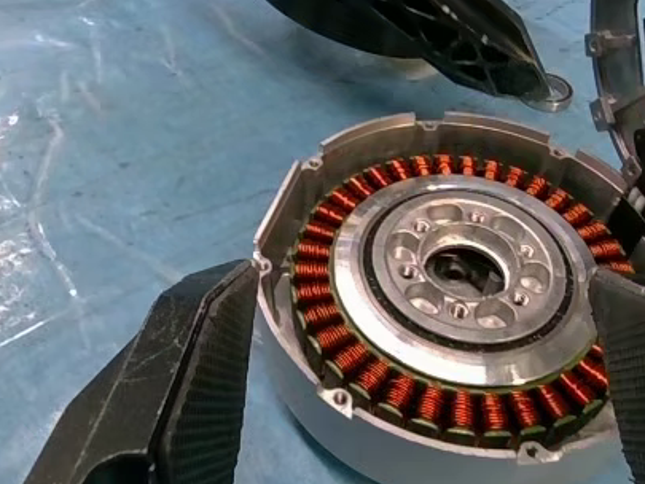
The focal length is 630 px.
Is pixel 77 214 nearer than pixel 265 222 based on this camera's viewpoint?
No

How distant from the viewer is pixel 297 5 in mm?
223

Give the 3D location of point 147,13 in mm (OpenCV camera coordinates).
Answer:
(-75, -98, 269)

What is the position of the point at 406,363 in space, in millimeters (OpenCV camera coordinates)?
(17, 24, 126)

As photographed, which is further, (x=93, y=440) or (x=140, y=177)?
(x=140, y=177)

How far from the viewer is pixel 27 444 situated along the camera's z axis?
142 mm

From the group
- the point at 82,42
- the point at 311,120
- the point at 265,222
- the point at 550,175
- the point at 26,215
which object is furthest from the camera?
the point at 82,42

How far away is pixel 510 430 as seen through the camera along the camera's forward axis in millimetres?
119

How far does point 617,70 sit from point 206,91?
14.2 cm

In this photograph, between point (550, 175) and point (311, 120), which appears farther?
point (311, 120)

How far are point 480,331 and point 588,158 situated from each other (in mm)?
62

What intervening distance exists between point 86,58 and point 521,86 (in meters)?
0.163

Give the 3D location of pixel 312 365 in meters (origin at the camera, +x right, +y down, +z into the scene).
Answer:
(-0.002, 0.026, 0.133)

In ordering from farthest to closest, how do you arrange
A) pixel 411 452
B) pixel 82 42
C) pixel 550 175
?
1. pixel 82 42
2. pixel 550 175
3. pixel 411 452

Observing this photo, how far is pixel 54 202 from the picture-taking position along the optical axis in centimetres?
19.2

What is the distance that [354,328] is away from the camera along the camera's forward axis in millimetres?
133

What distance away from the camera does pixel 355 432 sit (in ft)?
0.383

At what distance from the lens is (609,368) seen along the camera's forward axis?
100 millimetres

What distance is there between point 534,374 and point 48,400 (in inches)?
4.32

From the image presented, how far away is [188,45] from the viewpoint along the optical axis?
0.830 ft

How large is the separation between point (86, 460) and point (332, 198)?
0.344 feet

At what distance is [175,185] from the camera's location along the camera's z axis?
199 millimetres

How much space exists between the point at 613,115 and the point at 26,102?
0.193 meters
